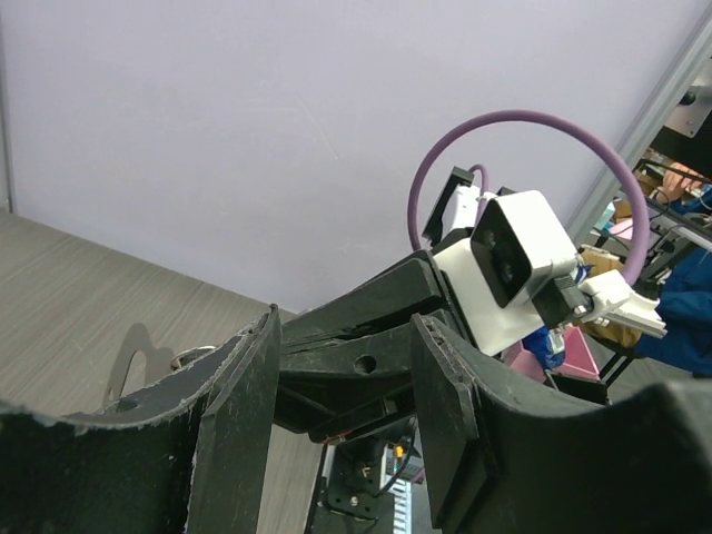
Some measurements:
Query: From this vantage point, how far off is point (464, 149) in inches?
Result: 27.7 in.
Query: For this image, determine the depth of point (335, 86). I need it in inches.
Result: 26.9 in.
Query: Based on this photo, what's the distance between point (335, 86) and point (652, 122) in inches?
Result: 18.7 in.
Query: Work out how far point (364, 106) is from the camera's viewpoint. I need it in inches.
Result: 27.3 in.
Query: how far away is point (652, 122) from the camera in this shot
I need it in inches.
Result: 24.9 in.
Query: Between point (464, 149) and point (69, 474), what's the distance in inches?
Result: 28.5 in.
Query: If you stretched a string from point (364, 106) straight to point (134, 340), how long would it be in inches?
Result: 19.9 in.
